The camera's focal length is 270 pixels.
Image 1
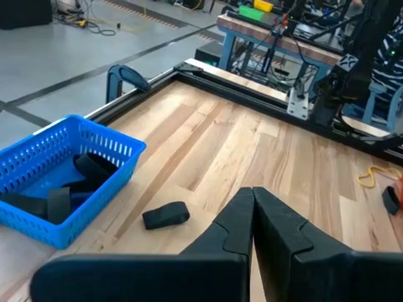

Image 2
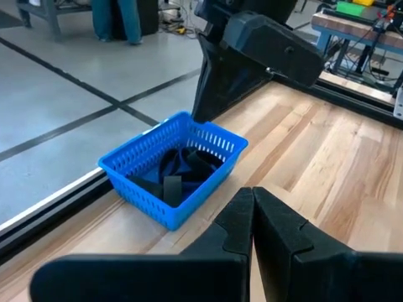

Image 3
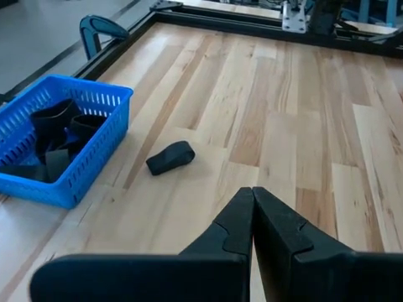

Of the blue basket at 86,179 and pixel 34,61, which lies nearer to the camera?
The blue basket at 86,179

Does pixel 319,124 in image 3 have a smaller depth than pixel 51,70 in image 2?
Yes

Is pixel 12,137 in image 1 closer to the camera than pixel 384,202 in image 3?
No

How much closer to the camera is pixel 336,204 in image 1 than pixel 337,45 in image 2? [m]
1.71 m

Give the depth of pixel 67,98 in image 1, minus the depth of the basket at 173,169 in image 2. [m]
1.79 m

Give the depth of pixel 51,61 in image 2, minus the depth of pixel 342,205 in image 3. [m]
2.42 m

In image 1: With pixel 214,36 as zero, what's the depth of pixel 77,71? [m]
About -2.11 m

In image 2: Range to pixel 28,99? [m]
About 2.15 m

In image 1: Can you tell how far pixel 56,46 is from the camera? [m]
About 2.88 m

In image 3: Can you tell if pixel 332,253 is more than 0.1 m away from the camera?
No

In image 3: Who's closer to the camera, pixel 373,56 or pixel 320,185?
Pixel 320,185

